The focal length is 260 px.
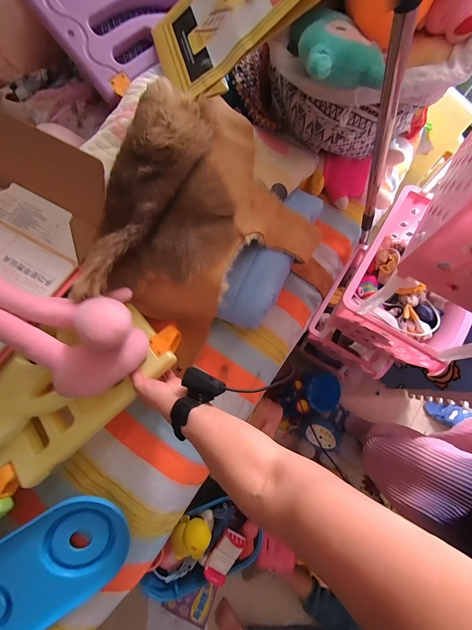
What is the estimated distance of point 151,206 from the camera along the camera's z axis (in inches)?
18.62

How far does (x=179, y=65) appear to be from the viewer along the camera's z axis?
0.531 m

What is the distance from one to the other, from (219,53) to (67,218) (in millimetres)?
446

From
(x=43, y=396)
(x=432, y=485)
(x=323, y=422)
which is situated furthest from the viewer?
(x=323, y=422)

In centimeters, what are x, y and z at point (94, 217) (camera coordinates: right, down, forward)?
(-30.4, -20.9, 55.4)

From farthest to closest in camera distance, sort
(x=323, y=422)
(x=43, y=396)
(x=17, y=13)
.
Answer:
(x=323, y=422) → (x=17, y=13) → (x=43, y=396)

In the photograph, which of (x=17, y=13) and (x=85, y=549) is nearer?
(x=85, y=549)

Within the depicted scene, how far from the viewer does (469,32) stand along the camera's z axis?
16.79 inches

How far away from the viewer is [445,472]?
1.807ft

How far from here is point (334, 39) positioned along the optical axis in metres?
0.394

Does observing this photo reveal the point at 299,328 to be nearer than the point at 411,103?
No

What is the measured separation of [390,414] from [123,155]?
1.553 m

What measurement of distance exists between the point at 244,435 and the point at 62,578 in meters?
0.509

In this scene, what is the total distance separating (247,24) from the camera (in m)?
0.461

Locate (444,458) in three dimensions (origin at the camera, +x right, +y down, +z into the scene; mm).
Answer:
(461, 317, 569)

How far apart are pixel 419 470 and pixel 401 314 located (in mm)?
364

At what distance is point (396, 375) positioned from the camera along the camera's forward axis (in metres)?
1.023

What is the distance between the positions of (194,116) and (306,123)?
25.9 centimetres

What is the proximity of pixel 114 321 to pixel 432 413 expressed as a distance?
131.7 centimetres

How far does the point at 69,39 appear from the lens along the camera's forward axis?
52.1 cm

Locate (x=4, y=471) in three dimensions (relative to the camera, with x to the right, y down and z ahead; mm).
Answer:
(-417, 282, 464)

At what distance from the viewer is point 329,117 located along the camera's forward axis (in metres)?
0.527

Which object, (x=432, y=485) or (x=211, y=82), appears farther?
(x=432, y=485)
